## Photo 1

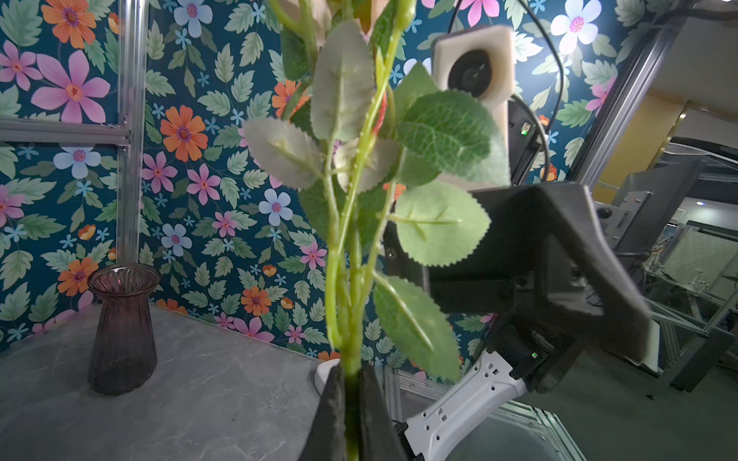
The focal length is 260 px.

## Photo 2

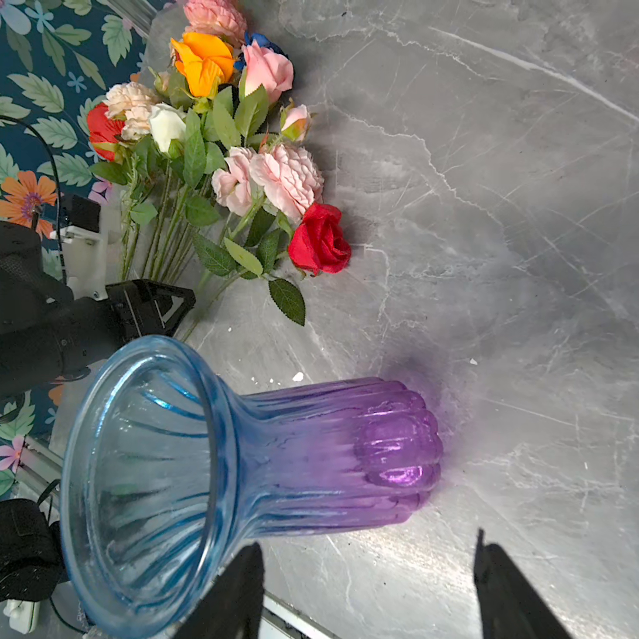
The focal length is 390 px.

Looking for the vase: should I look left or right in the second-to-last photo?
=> left
